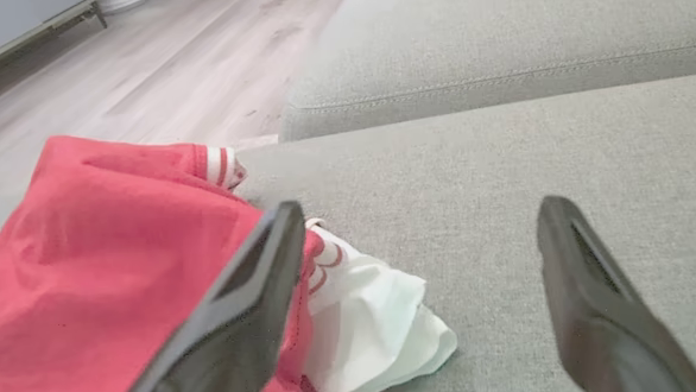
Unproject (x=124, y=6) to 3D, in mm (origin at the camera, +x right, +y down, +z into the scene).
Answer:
(-1210, -1034, 3282)

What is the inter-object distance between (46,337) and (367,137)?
0.896 ft

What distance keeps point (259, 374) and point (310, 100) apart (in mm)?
585

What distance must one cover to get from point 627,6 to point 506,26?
12.7 centimetres

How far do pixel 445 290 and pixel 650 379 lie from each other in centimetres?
20.8

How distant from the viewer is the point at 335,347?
23.2 centimetres

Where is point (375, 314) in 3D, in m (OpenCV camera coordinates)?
(0.011, 0.046, 0.232)

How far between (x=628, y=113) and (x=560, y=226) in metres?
0.32

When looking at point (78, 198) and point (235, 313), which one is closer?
point (235, 313)

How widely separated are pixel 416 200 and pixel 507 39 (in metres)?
0.33

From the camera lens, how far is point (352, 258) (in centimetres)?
24.5

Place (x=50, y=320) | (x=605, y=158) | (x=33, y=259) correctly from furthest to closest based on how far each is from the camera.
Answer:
(x=605, y=158)
(x=33, y=259)
(x=50, y=320)

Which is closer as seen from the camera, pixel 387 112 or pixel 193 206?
pixel 193 206

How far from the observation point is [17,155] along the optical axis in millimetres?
1818

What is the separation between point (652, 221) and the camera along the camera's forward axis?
0.27 m

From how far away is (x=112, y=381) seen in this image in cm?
23.3

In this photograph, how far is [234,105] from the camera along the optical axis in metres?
1.66

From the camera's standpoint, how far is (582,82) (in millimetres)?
551

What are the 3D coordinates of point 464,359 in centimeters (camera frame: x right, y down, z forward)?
(4.9, 6.8, 24.1)

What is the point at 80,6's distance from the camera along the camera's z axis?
2.88 m

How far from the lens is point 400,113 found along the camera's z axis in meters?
0.61

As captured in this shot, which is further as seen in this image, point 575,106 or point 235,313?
point 575,106

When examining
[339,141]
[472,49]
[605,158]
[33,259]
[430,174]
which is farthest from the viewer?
[472,49]
